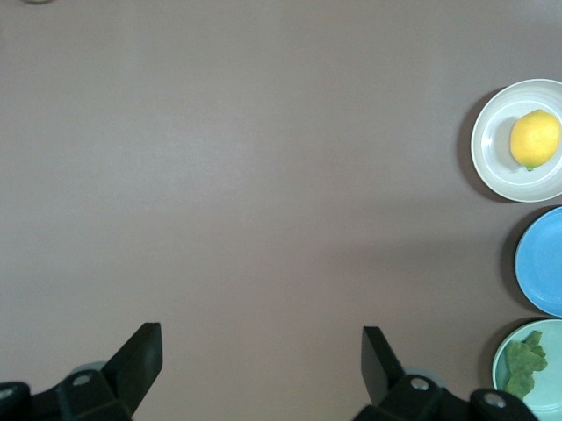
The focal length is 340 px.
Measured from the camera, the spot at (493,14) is 0.553 m away.
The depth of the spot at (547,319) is 0.586 m.
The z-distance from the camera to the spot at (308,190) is 0.597 m.
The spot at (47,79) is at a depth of 0.594 m.
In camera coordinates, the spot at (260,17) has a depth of 0.569 m.
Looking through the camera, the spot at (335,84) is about 0.576 m away.
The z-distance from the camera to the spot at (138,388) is 0.130 m.
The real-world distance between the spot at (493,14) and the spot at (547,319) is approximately 0.525 m.
